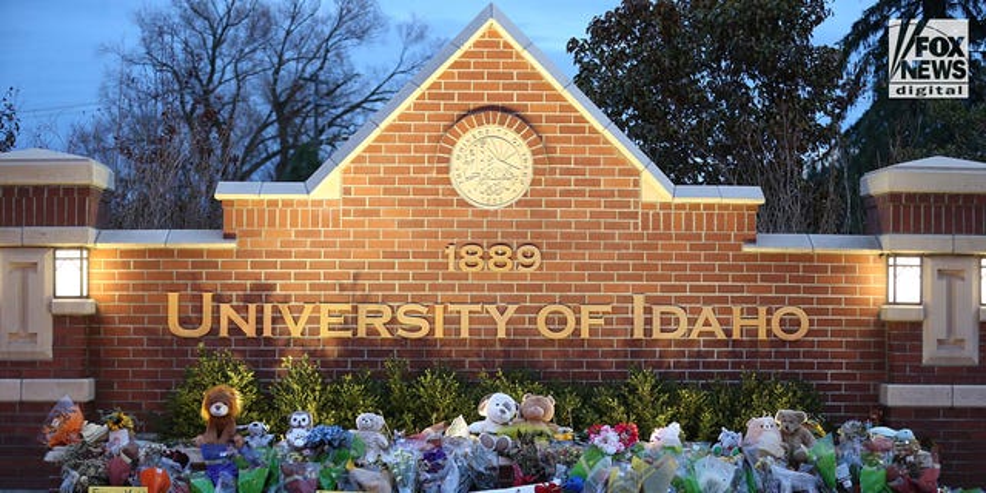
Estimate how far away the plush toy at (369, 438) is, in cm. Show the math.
Edges: (366, 412), (375, 463)
True size ≈ 34.7 cm
Size in the image = √((375 − 366)² + (463 − 412)²) = 52 px
Focal length ≈ 1330 px
Distance = focal length × true size ÷ size in the image = 1330 × 34.7 ÷ 52 = 887.5 cm
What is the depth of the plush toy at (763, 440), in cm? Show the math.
Edges: (763, 416), (763, 456)
True size ≈ 27.5 cm
Size in the image = 456 − 416 = 40 px
Distance = focal length × true size ÷ size in the image = 1330 × 27.5 ÷ 40 = 914.4 cm
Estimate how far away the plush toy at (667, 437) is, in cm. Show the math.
Edges: (650, 435), (681, 435)
True size ≈ 21.6 cm
Size in the image = 681 − 650 = 31 px
Distance = focal length × true size ÷ size in the image = 1330 × 21.6 ÷ 31 = 926.7 cm
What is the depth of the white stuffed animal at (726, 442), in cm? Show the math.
Edges: (728, 428), (719, 456)
True size ≈ 20.2 cm
Size in the image = √((728 − 719)² + (456 − 428)²) = 29 px
Distance = focal length × true size ÷ size in the image = 1330 × 20.2 ÷ 29 = 926.4 cm
